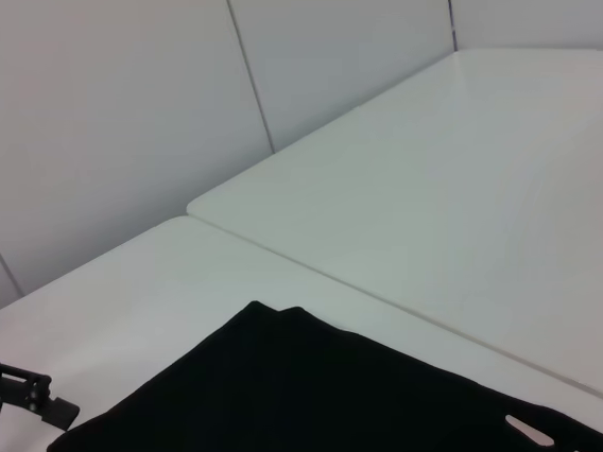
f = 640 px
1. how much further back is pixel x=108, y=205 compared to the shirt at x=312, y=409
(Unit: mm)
401
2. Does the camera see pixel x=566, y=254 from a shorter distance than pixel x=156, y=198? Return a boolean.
true
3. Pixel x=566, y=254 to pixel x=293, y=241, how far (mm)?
282
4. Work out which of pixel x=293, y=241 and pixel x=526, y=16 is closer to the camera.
pixel x=293, y=241
